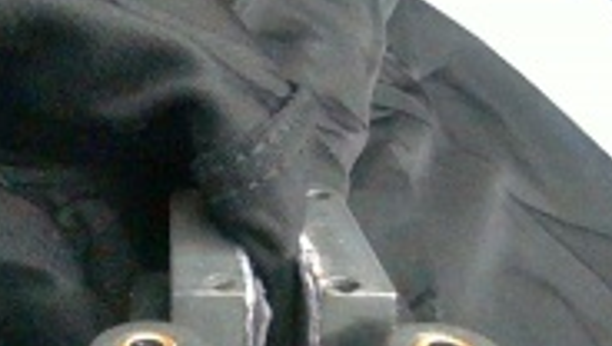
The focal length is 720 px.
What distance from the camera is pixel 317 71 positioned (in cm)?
16.3

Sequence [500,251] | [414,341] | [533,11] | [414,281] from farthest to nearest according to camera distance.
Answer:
[533,11]
[500,251]
[414,281]
[414,341]

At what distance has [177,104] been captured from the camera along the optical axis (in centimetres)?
9.5

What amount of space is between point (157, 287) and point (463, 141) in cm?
15.2

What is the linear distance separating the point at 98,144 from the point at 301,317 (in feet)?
0.133

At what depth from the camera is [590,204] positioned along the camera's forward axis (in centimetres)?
24.7

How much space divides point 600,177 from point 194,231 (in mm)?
194

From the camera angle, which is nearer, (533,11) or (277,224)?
(277,224)

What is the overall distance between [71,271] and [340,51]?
93 mm

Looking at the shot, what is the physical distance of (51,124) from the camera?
0.326 feet

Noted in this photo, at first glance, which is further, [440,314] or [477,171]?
[477,171]

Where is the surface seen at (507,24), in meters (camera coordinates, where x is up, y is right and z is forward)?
(0.059, 0.078, 0.305)

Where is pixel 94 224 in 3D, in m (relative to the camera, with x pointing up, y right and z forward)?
(-0.008, -0.032, 0.105)

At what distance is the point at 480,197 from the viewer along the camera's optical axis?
0.215 metres

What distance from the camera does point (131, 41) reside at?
9.2 centimetres

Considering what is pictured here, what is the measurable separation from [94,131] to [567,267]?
166mm

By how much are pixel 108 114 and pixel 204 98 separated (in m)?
0.014

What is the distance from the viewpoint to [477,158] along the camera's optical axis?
8.87 inches

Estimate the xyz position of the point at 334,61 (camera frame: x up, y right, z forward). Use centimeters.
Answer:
(2.5, 0.6, 16.7)

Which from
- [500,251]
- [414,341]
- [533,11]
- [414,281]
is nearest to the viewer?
[414,341]

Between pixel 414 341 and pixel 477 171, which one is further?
pixel 477 171

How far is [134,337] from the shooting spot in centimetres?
7.2

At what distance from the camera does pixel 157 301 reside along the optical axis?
0.090m
